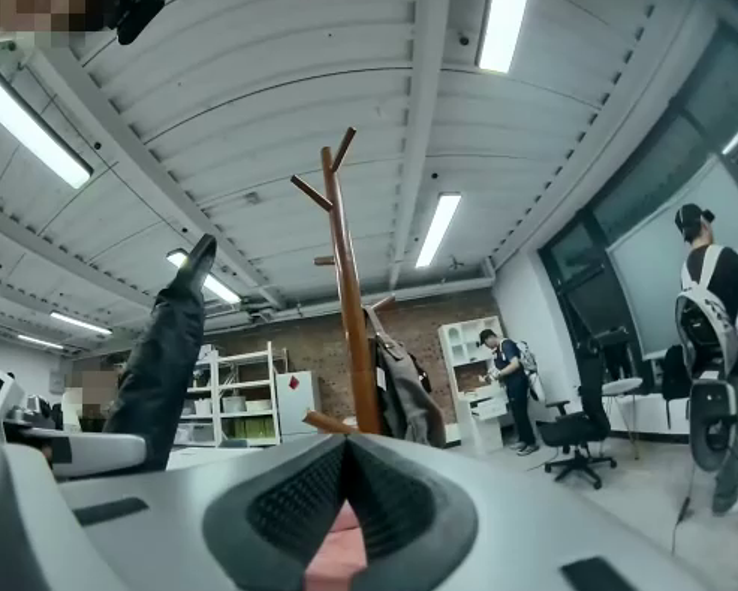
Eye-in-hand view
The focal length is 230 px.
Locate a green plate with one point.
This photo doesn't show any green plate.

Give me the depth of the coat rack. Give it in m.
Around 0.31m

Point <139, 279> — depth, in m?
Around 2.08m

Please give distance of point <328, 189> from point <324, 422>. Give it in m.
Around 0.40m

